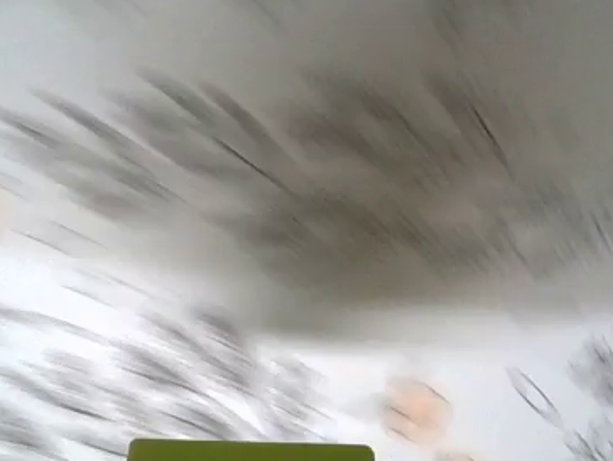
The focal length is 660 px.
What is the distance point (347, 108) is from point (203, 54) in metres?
0.024

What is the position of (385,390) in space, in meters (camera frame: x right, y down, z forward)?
(0.016, 0.032, 0.131)

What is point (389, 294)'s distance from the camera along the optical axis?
12.2 centimetres

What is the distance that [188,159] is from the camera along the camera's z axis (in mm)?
113

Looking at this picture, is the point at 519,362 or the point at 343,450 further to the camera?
the point at 519,362

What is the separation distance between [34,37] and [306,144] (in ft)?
0.157

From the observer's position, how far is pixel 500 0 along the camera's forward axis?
3.95 inches

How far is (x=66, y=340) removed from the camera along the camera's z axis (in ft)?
0.432

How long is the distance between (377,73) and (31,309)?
8.1cm

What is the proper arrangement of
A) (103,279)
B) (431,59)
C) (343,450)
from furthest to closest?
(103,279), (431,59), (343,450)

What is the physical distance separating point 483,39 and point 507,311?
4.8 centimetres

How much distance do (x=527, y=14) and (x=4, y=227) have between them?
9.6cm

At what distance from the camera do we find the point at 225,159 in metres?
0.113

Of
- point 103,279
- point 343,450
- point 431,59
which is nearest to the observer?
point 343,450

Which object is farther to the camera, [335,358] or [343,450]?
[335,358]

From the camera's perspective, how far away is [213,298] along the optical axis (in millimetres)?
125

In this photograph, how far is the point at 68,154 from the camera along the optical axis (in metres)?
0.114

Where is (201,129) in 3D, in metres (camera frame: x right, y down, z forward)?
(-0.018, -0.017, 0.111)

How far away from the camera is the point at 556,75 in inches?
4.10

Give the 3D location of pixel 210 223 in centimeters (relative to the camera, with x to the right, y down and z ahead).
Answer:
(-1.7, -0.1, 11.8)

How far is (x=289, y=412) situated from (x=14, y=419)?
0.210 feet

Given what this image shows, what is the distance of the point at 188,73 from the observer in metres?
0.107
